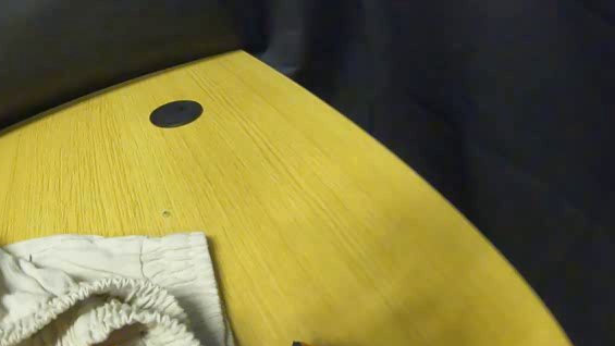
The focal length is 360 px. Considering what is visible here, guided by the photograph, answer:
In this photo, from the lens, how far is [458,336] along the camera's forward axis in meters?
0.17

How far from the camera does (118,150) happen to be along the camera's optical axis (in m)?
0.28

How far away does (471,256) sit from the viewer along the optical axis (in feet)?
0.71

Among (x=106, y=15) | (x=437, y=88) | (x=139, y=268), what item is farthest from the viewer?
(x=437, y=88)

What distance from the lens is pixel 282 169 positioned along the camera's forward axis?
272 millimetres

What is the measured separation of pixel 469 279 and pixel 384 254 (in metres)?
0.06

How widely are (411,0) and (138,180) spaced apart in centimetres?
45.2

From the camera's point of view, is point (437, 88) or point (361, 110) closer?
point (437, 88)

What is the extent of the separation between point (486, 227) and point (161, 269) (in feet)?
1.57

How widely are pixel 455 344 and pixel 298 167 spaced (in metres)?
0.18

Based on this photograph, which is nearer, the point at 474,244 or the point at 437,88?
the point at 474,244

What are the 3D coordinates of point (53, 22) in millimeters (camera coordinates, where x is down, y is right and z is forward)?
(-206, -259, 277)

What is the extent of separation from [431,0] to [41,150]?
0.54 m

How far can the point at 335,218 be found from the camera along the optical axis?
23.5 cm

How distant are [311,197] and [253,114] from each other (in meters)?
0.13

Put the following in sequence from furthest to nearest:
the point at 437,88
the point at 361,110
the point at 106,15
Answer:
the point at 361,110, the point at 437,88, the point at 106,15

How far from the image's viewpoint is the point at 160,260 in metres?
0.19

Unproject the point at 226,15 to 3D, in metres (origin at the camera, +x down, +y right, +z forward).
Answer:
(-0.241, -0.090, 0.414)

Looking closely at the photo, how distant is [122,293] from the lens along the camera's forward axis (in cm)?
13.6

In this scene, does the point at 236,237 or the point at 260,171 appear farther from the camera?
the point at 260,171

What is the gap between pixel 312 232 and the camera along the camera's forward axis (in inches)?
8.82

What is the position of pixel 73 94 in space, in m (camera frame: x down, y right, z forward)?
(-0.124, -0.282, 0.354)

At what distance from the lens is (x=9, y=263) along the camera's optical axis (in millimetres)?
158
